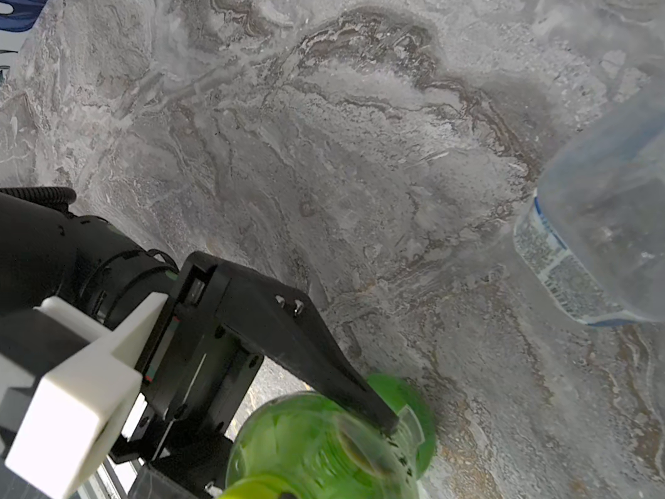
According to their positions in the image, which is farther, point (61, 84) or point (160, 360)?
point (61, 84)

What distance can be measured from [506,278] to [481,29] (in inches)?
6.64

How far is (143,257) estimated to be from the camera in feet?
0.699

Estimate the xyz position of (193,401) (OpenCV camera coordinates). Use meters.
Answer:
(-0.065, 0.067, 0.185)

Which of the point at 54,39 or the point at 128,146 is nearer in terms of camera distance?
the point at 128,146

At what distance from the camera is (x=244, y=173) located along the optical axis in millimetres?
375

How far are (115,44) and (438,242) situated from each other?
0.404 m

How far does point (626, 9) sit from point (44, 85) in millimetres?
560

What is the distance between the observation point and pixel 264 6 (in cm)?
40.2

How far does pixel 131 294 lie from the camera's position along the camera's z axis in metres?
0.193

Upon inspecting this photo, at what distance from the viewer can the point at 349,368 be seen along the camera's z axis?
0.574 ft

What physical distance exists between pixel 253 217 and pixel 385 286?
12.4 centimetres

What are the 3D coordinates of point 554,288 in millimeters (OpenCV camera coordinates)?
(98, 18, 223)

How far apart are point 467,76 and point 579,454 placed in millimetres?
240

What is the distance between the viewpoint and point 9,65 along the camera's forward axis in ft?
1.805

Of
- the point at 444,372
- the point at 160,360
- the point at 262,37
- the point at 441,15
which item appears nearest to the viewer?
the point at 160,360

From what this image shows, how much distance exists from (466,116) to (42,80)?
1.607ft

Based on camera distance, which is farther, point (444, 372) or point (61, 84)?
point (61, 84)

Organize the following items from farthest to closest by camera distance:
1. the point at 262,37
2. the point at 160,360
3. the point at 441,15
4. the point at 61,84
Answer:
the point at 61,84, the point at 262,37, the point at 441,15, the point at 160,360

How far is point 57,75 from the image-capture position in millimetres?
472

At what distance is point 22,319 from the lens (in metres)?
0.114

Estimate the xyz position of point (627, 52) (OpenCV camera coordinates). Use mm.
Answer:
(174, -111, 318)

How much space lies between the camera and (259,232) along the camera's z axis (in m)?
0.360
